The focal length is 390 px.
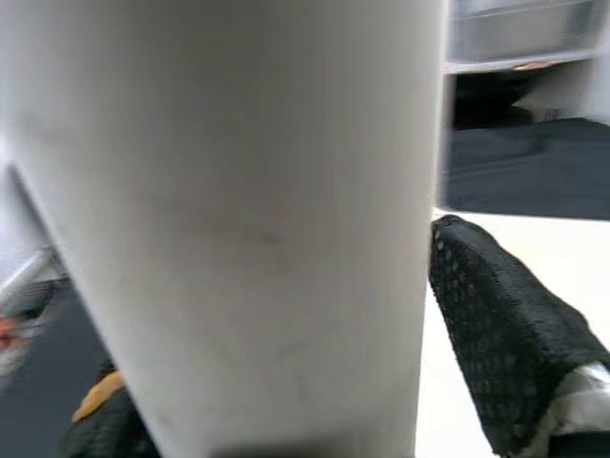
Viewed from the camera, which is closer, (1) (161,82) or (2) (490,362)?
(1) (161,82)

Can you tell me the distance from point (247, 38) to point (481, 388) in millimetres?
68

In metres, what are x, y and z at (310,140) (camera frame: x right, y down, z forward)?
(0.000, -0.010, 0.046)

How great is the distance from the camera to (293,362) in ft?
0.18

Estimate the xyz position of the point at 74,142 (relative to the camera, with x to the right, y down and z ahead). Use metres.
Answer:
(-0.028, -0.010, 0.046)

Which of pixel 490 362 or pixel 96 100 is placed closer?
pixel 96 100

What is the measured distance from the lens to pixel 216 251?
4.9 centimetres

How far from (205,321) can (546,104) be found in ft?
3.16

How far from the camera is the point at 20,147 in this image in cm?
4.9

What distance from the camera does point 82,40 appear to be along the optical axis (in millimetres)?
42

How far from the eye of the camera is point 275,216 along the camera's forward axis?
48 millimetres

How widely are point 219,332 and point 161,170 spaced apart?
0.076 ft

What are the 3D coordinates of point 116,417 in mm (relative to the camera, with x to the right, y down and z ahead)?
(-30, 30, 59)

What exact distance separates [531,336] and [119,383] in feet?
0.21

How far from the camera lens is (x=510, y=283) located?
0.06 meters

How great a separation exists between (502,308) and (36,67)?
0.234ft

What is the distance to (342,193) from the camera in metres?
0.05

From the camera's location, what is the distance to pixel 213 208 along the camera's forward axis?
0.05 m

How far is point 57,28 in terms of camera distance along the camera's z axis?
0.04 metres
